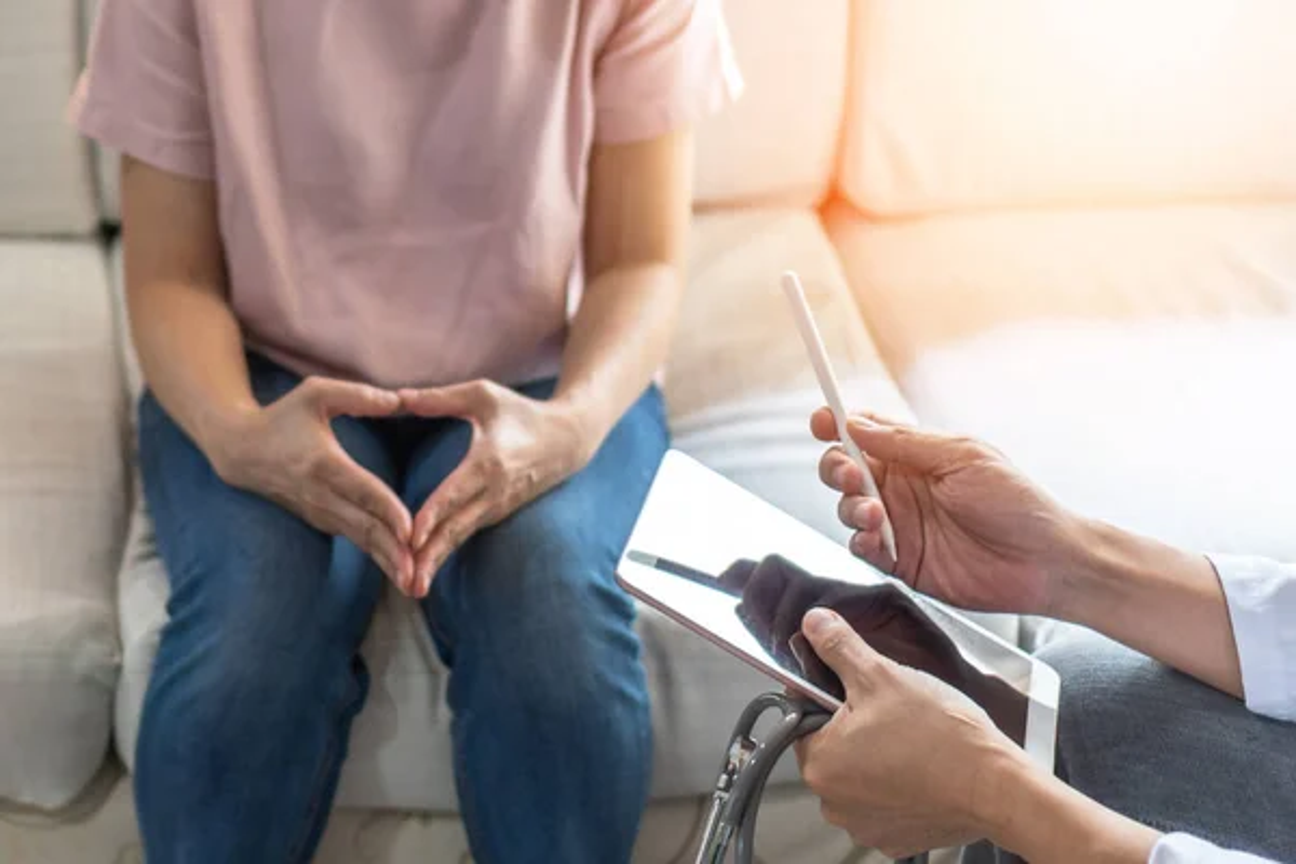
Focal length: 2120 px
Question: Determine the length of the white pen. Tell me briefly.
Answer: Probably 14.4 cm.

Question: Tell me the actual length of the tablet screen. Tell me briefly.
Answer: close to 20.4 cm

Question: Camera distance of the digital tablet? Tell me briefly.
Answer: Looks like 108.8 cm.

